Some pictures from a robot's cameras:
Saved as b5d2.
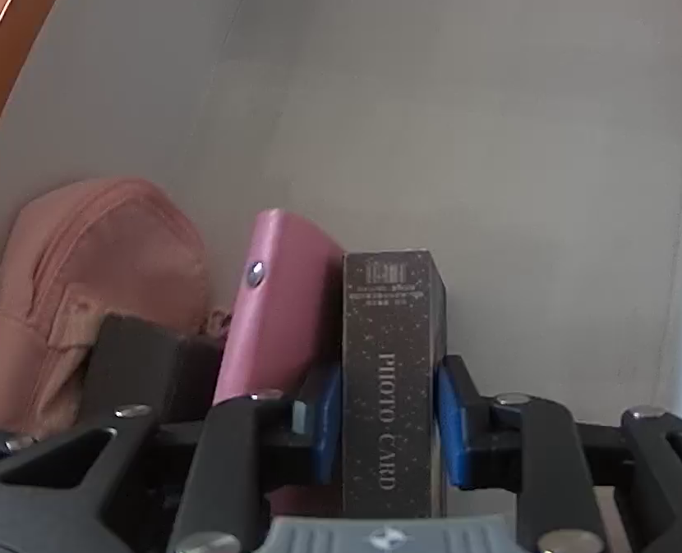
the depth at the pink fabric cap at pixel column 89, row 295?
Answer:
Around 17.6 cm.
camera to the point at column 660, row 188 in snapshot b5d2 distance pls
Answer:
I'd estimate 19.6 cm.
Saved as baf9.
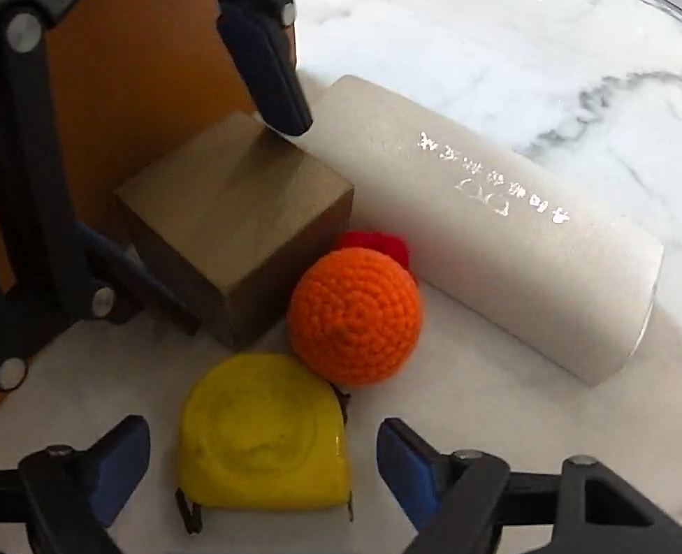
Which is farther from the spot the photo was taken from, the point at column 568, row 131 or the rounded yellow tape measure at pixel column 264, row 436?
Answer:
The point at column 568, row 131 sits farther back.
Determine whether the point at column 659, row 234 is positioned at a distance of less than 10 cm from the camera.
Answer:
Nope
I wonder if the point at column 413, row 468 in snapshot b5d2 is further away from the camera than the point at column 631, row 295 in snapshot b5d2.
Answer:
Nope
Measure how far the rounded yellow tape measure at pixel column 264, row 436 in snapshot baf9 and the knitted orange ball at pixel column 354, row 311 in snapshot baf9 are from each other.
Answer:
Looks like 3.9 cm.
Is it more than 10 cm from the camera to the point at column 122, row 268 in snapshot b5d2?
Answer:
Yep
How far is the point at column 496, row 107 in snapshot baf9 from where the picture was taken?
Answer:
It's about 23.3 cm away.
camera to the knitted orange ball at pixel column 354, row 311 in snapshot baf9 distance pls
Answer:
Maybe 13.1 cm.
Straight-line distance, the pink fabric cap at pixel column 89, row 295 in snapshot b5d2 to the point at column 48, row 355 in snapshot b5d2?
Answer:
About 2.3 cm apart.
